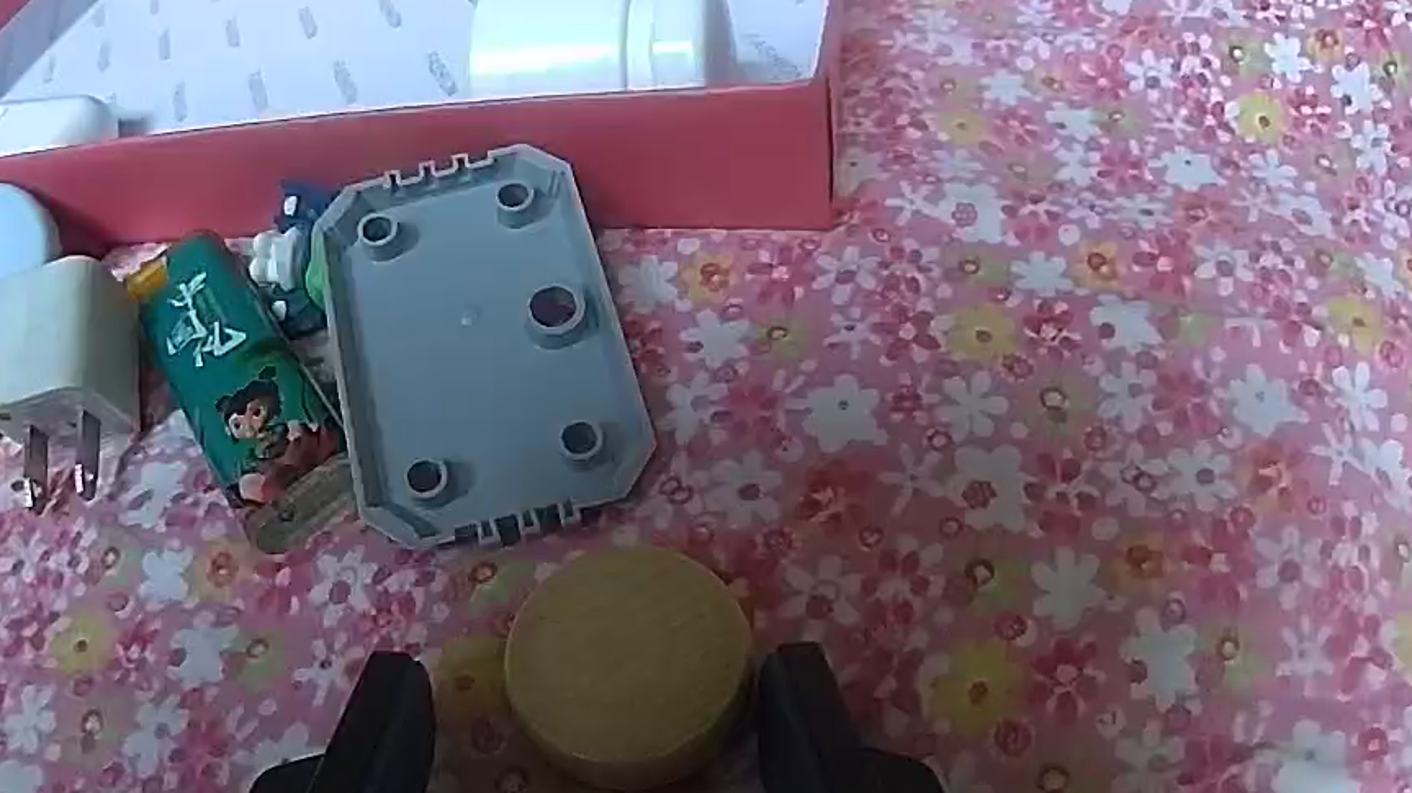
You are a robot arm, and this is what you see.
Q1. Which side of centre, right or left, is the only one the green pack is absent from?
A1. right

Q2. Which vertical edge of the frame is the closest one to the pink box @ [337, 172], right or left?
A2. left

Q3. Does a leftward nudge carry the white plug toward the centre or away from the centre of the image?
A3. away from the centre

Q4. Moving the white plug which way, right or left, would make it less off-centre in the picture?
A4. right

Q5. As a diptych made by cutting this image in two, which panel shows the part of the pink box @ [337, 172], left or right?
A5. left

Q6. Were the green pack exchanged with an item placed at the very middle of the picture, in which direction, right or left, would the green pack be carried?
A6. right

